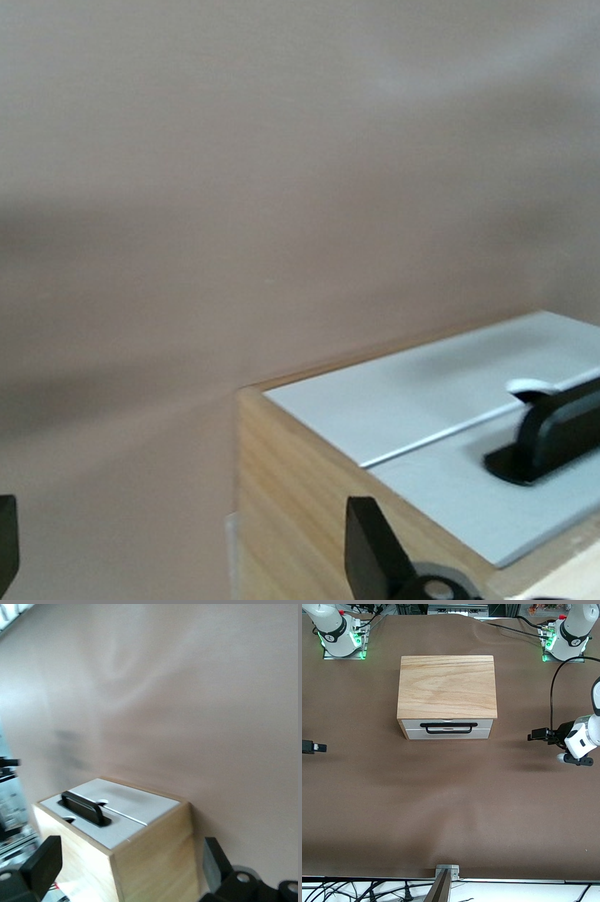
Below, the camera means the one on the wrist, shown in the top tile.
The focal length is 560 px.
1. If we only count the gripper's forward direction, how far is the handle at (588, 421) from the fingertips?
13.0 cm
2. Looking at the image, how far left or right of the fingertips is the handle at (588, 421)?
right by 20.7 cm
